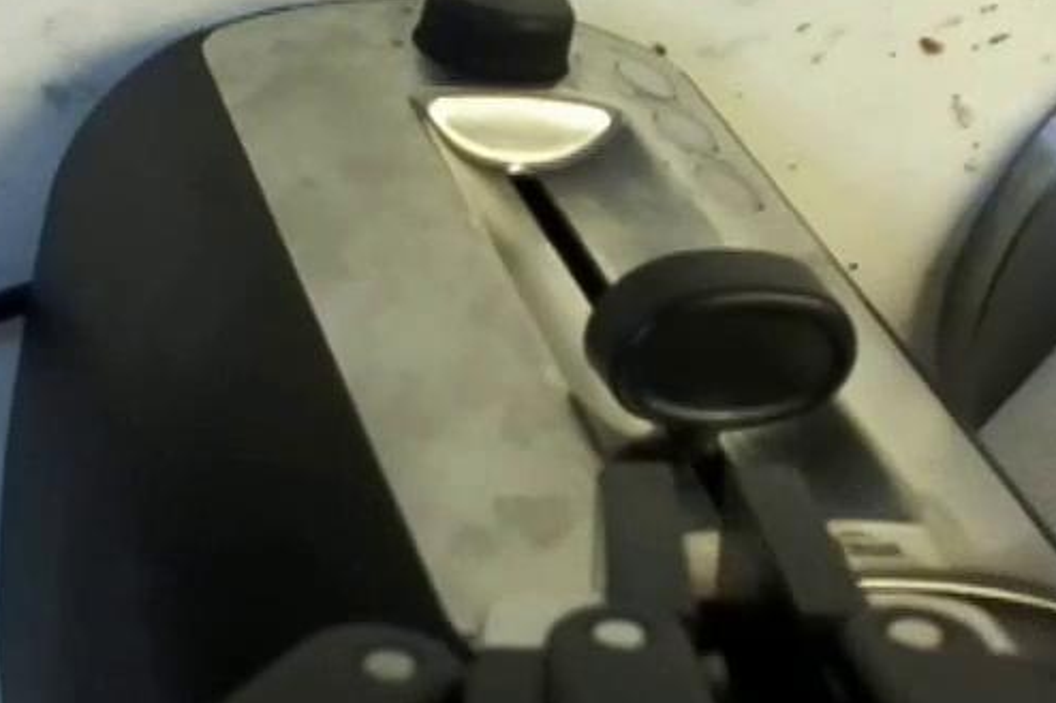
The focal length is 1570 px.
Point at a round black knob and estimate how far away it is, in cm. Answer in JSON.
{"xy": [497, 20], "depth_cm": 27.9}
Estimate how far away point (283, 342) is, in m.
0.231
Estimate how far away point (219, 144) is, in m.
0.267
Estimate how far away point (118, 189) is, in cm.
28.7
